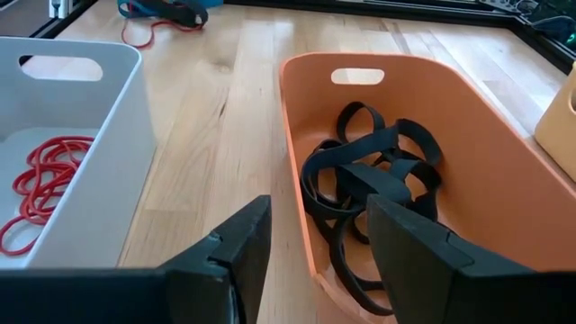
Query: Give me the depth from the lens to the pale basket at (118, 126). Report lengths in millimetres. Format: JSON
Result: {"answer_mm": 167}
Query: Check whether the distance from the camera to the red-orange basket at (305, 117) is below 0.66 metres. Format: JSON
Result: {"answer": true}
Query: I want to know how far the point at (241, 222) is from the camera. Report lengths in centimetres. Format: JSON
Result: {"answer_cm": 8.1}
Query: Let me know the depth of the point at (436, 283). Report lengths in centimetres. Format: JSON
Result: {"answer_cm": 6.3}
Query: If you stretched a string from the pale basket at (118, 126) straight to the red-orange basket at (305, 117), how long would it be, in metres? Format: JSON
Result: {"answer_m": 0.153}
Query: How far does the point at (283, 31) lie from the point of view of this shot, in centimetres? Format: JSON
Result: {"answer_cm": 43.8}
